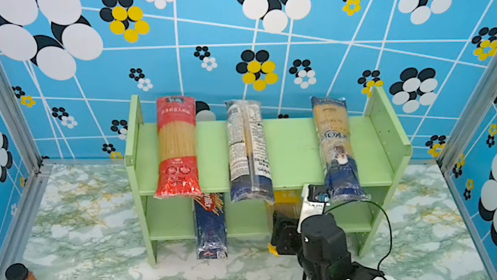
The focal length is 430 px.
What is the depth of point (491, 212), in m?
1.069
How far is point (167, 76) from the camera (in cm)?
106.4
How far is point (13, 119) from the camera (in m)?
1.121
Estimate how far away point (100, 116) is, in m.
1.151
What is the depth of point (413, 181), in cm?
117.9
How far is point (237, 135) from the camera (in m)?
0.847
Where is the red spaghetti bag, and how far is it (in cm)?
(177, 169), 77.7 cm
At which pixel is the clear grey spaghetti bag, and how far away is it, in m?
(250, 172), 0.785 m
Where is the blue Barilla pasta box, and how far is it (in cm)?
(211, 227), 88.0 cm
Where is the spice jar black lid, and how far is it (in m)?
(16, 273), 0.897 m
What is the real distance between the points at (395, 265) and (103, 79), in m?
0.838
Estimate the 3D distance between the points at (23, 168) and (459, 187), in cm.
123.9
